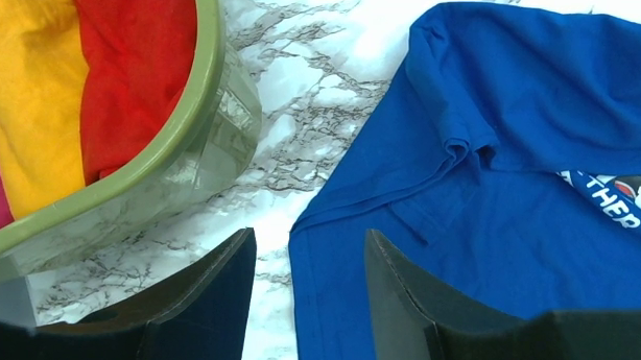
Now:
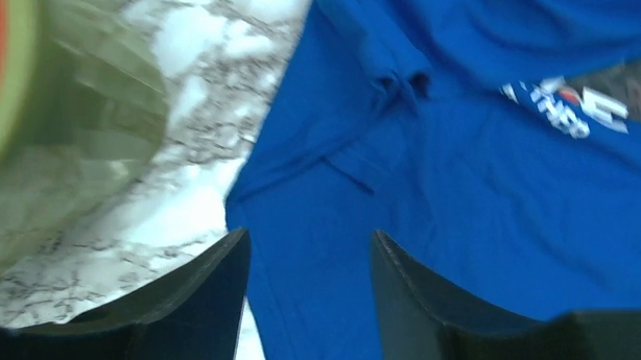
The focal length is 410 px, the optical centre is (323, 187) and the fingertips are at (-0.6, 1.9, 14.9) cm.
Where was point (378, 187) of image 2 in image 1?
[432, 240]
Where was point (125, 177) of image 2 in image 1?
[211, 191]
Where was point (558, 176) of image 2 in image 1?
[604, 261]
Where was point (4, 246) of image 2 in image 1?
[98, 233]
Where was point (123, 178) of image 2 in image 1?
[209, 192]
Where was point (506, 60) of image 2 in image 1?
[568, 149]
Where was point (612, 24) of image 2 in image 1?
out of view
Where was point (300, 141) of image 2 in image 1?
[369, 186]
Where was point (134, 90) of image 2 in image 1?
[240, 118]
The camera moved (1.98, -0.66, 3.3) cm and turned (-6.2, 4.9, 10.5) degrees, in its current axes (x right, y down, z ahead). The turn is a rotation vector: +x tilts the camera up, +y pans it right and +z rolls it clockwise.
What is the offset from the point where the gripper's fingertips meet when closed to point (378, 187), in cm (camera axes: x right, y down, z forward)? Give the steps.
Same point in image 1: (432, 240)
Lens distortion: small
Without the rotation = (432, 240) rotated by (6.2, -4.9, -10.5) degrees = (398, 178)
Disparity in x = 398 − 378 = 20 px
Pixels from centre = 398 − 323 = 75 px
Depth = (focal length × move right − pixels from centre × move ahead) / disparity = (410 × 1.98 − 75 × 3.3) / 20 = (811.8 − 247.5) / 20 = 564.3 / 20 = 28.2 cm
Right of the camera = (x − centre x) × depth / focal length = (378 − 323) × 28.2 / 410 = 3.8 cm
Down from the camera = (y − centre y) × depth / focal length = (187 − 187) × 28.2 / 410 = 0.0 cm
From the fingertips = (right, down, depth) − fingertips = (3.8, 0.0, 28.2) − (-0.6, 1.9, 14.9) = (4.4, -1.9, 13.3) cm
Between the fingers? no
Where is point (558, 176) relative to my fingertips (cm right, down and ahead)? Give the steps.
Same point in image 1: (604, 261)
Lens distortion: small
Without the rotation = (604, 261) rotated by (6.2, -4.9, -10.5) degrees = (558, 167)
Disparity in y = 167 − 176 = -9 px, too small to triangulate
Estimated depth ≈ 27.8 cm
Right of the camera ≈ 16.1 cm
Down from the camera ≈ -0.7 cm
From the fingertips = (right, down, depth) − fingertips = (16.1, -0.7, 27.8) − (-0.6, 1.9, 14.9) = (16.7, -2.6, 12.9) cm
Between the fingers? no
